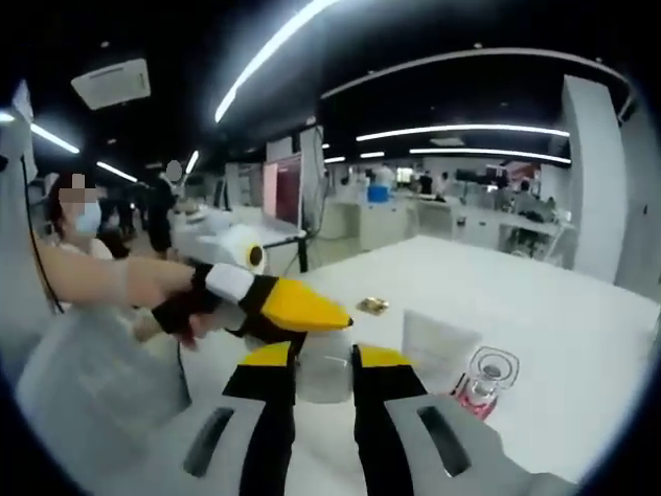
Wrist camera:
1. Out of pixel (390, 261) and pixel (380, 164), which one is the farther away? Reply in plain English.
Pixel (380, 164) is the more distant one.
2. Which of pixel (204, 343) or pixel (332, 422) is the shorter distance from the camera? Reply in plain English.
It's pixel (332, 422).
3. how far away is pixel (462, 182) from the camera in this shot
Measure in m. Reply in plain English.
Its depth is about 3.92 m.
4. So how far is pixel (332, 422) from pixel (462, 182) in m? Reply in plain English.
Around 4.90 m, point to point.
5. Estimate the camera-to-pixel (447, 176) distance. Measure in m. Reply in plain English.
About 4.14 m.
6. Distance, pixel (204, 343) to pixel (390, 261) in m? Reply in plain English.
They're about 0.66 m apart.
